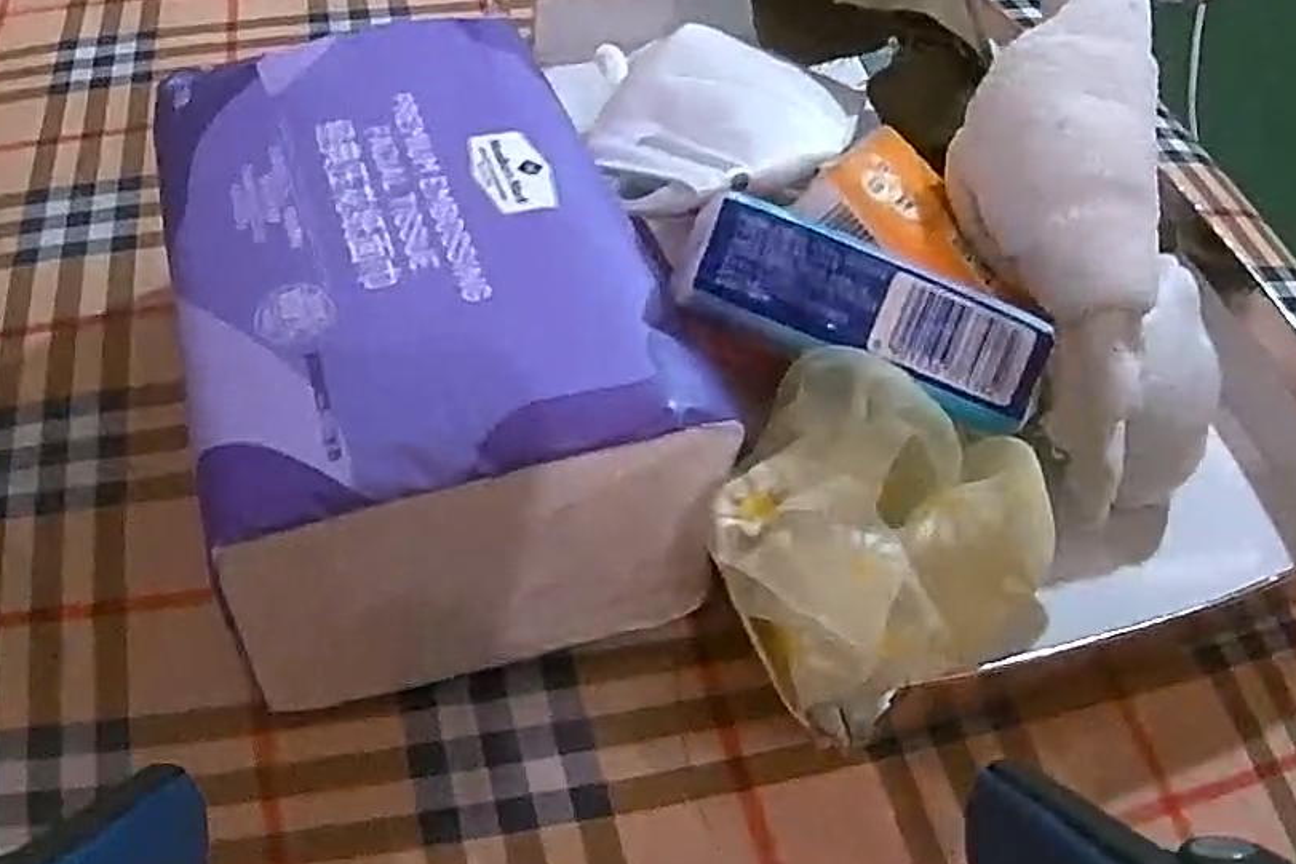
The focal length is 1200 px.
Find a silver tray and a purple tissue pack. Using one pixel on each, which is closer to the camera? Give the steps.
Silver tray: at (1290, 387), depth ≈ 31.1 cm
Purple tissue pack: at (403, 305), depth ≈ 21.0 cm
Compare the depths: 21.0 < 31.1
Closer to the camera: purple tissue pack
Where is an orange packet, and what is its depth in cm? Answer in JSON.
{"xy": [892, 202], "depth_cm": 27.7}
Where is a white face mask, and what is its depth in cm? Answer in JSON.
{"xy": [707, 106], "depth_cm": 29.8}
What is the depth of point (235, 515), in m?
0.188
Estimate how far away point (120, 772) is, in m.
0.225
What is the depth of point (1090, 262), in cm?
25.6
